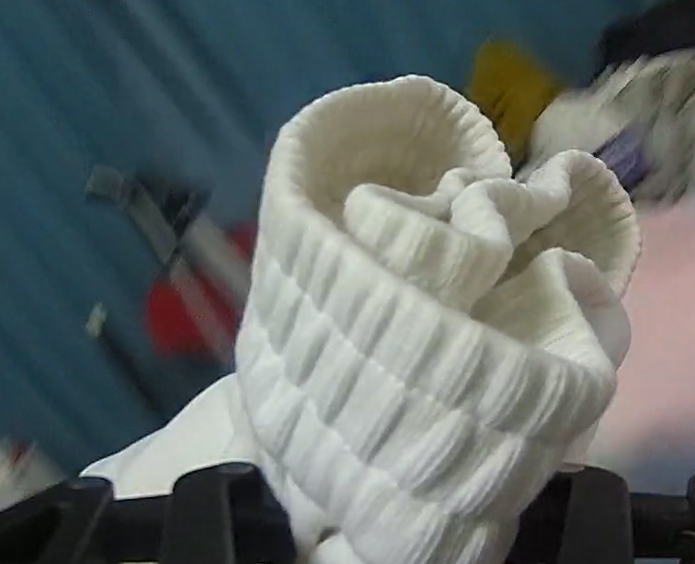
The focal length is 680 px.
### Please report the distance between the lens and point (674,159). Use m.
Point (674,159) sits about 1.004 meters away.

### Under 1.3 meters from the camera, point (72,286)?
no

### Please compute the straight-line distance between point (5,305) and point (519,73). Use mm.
It comes to 1533 millimeters.

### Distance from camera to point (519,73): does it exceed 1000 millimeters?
yes

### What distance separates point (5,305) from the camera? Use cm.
Point (5,305) sits about 184.5 centimeters away.

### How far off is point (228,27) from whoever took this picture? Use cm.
156.2 centimeters.

